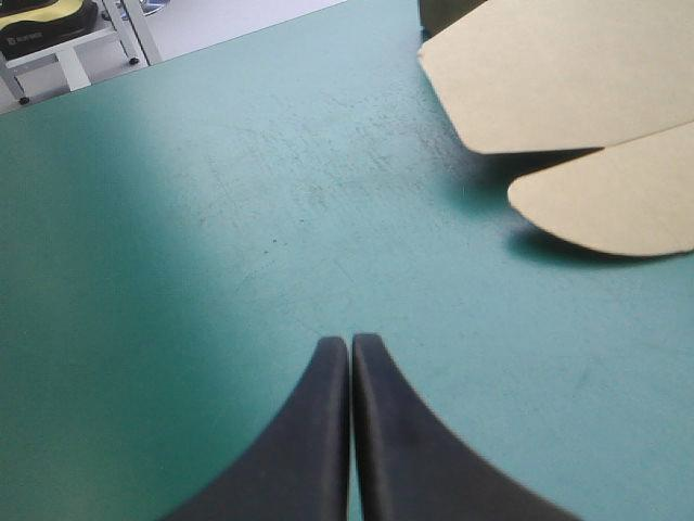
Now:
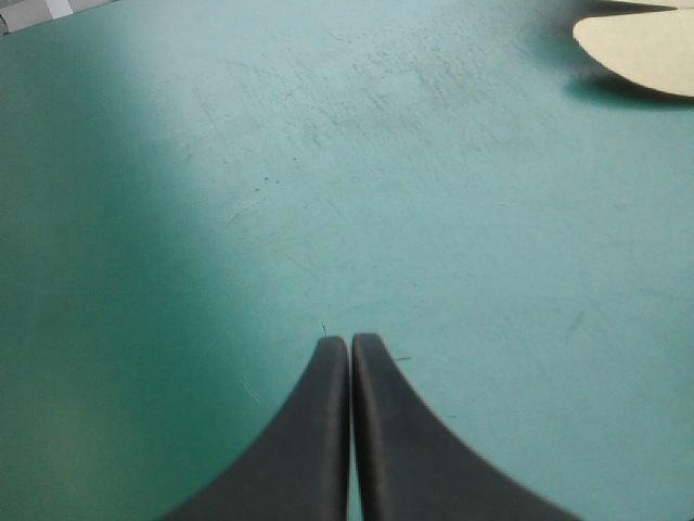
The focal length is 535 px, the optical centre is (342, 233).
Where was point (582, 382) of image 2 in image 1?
[592, 442]
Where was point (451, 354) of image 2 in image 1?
[461, 415]
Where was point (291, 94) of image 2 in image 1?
[297, 158]
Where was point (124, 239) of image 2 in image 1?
[138, 304]
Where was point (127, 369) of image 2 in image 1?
[141, 437]
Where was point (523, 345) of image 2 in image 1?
[531, 405]
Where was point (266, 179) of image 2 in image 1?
[274, 241]
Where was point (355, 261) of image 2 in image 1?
[362, 321]
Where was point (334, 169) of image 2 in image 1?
[340, 230]
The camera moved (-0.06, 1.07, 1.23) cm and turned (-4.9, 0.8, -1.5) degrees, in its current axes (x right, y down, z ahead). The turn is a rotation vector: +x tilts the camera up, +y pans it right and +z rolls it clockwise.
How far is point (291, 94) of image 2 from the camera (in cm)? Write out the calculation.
Match in image 1: (297, 158)
Lens distortion: small
Corrected for the turn = (297, 158) rotated by (4.9, -0.8, 1.5) degrees = (291, 109)
Parallax in y = 109 - 94 = 15 px
Pixels from centre = 109 - 233 = -124 px
Depth = (focal length * move down - pixels from centre * move ahead) / parallax = (535 * 1.07 - (-124) * 1.23) / 15 = (572.45 - (-152.52)) / 15 = 724.97 / 15 = 48.3 cm
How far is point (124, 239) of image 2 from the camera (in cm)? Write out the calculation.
Match in image 1: (138, 304)
Lens distortion: small
Corrected for the turn = (138, 304) rotated by (4.9, -0.8, 1.5) degrees = (130, 253)
Parallax in y = 253 - 239 = 14 px
Pixels from centre = 253 - 233 = 20 px
Depth = (focal length * move down - pixels from centre * move ahead) / parallax = (535 * 1.07 - 20 * 1.23) / 14 = (572.45 - 24.6) / 14 = 547.85 / 14 = 39.1 cm
